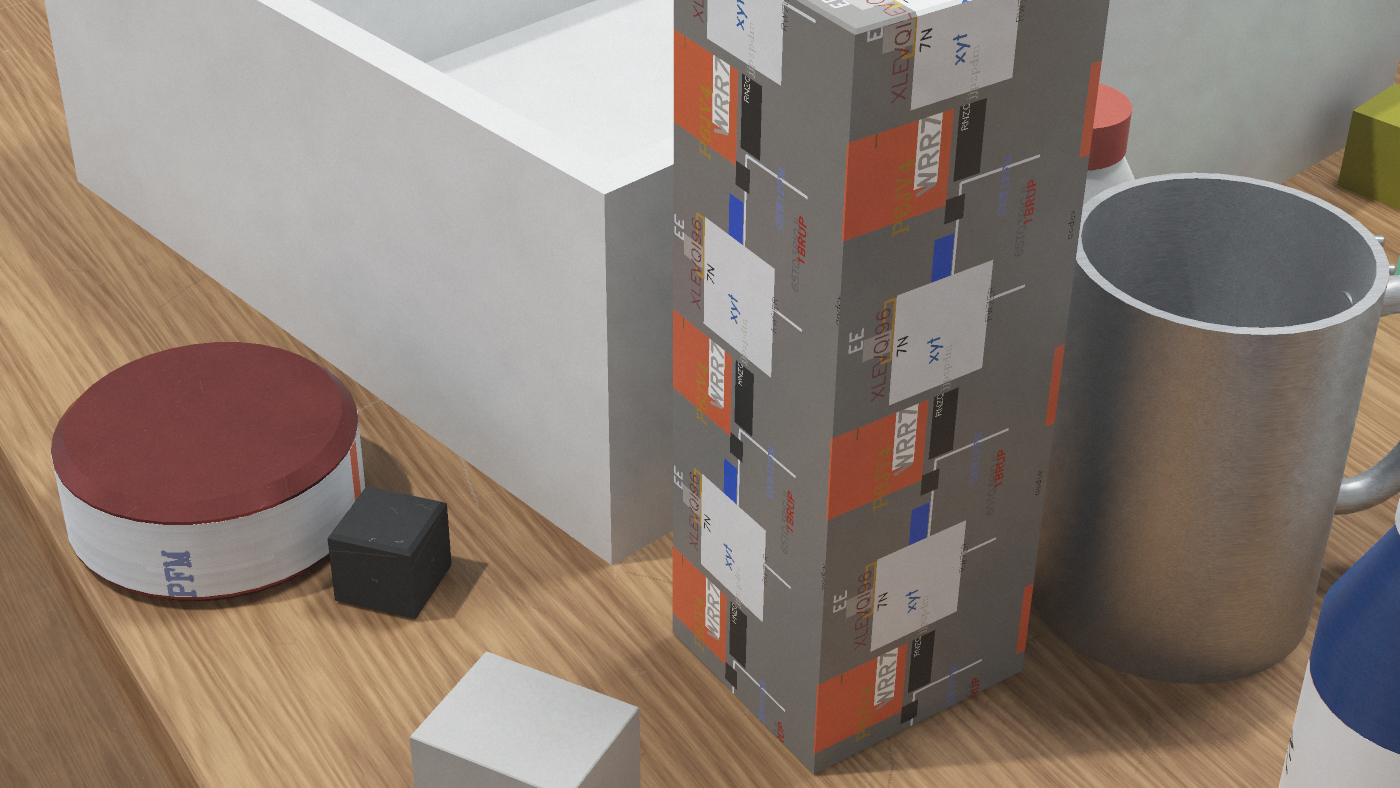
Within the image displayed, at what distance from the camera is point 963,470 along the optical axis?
1.628ft

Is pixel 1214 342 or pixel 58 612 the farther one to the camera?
pixel 58 612

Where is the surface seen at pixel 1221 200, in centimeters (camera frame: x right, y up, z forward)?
(13.8, 5.1, 55.3)

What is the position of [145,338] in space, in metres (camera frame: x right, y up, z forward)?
(-0.182, 0.018, 0.683)

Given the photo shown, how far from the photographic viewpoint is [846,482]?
473 mm

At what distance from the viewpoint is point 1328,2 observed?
0.740 m

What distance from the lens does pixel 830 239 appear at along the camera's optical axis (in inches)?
17.23

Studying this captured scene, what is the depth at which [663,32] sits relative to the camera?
34.29 inches

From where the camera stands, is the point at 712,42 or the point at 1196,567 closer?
the point at 712,42

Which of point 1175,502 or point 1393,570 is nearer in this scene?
point 1393,570

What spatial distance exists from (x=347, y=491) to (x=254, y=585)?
0.121ft

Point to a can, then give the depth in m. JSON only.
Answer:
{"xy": [208, 470], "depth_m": 0.567}

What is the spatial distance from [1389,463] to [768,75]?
237mm

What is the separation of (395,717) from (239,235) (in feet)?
0.697

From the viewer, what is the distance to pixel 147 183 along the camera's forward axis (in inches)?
28.49

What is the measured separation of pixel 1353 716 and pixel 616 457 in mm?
219

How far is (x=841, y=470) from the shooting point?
47.0cm

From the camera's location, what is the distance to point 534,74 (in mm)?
838
